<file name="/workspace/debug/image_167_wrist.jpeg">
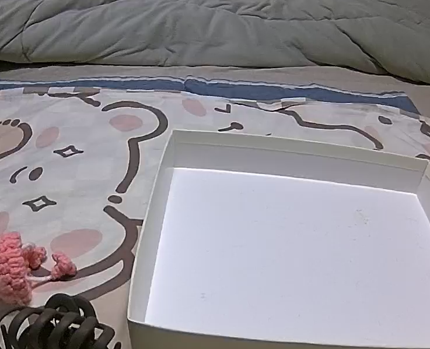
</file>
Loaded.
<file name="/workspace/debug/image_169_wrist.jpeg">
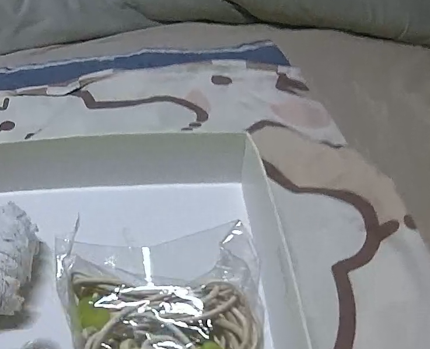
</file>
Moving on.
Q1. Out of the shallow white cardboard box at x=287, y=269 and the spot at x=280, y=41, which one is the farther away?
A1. The spot at x=280, y=41.

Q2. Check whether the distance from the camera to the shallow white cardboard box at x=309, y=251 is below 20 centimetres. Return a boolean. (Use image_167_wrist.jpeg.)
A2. False

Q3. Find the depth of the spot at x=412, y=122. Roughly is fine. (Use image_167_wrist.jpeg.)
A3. 65 centimetres.

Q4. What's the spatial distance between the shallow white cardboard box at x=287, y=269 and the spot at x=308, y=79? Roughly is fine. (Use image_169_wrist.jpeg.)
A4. 37 centimetres.

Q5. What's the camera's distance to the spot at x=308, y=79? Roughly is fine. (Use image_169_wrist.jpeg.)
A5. 55 centimetres.

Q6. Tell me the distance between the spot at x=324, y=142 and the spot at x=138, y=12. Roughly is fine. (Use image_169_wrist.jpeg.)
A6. 41 centimetres.

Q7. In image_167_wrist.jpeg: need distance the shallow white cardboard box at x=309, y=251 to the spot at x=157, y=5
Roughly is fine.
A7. 60 centimetres.

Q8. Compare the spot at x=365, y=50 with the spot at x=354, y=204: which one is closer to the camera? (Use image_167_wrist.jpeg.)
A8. The spot at x=354, y=204.

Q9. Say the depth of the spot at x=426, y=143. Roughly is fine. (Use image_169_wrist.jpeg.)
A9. 47 centimetres.

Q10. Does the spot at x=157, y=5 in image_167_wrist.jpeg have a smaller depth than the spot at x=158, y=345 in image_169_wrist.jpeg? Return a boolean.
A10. False

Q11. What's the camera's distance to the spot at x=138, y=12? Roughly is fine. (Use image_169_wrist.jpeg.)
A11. 66 centimetres.

